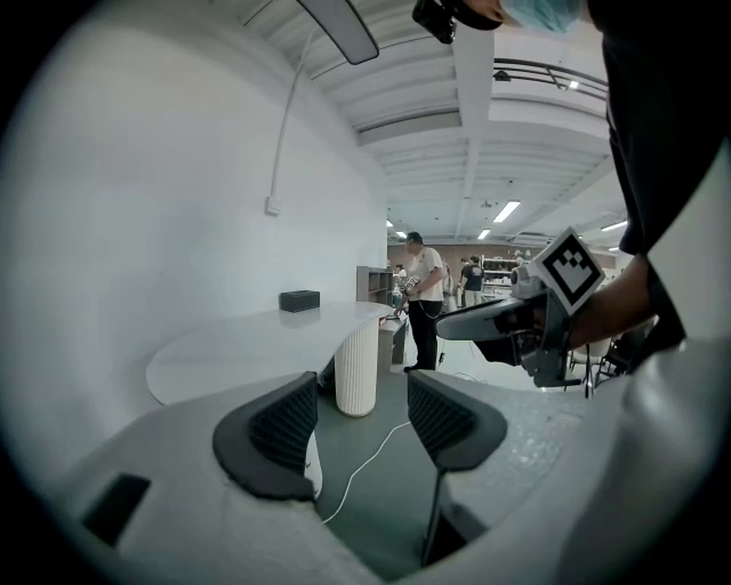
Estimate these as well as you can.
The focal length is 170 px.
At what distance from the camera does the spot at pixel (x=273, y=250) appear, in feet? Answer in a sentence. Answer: The distance between the camera and the spot at pixel (x=273, y=250) comes out to 2.8ft.
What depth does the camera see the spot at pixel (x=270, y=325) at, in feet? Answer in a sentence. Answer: The camera sees the spot at pixel (x=270, y=325) at a depth of 2.1ft.
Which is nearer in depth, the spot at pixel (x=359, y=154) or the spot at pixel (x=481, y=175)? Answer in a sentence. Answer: In this photo, of the spot at pixel (x=359, y=154) and the spot at pixel (x=481, y=175), the one closer to the camera is the spot at pixel (x=359, y=154).
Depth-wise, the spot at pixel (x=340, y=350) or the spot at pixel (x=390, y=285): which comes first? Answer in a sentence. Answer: Weighing the spot at pixel (x=340, y=350) against the spot at pixel (x=390, y=285) for camera distance, the nearer is the spot at pixel (x=340, y=350).
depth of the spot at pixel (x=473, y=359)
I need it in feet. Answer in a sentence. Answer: The camera is separated from the spot at pixel (x=473, y=359) by 7.7ft.
